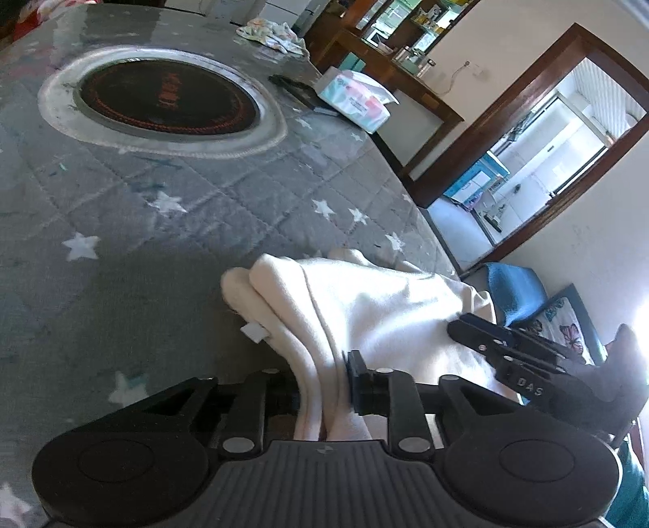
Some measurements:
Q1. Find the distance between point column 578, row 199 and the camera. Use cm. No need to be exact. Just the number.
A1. 119

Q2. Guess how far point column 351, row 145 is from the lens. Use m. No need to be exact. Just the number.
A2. 0.41

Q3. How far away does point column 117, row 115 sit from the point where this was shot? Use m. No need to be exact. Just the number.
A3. 0.20

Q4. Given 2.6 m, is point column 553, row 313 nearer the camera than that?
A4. Yes

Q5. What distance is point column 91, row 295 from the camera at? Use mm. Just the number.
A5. 121

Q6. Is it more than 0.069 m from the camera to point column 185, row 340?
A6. Yes

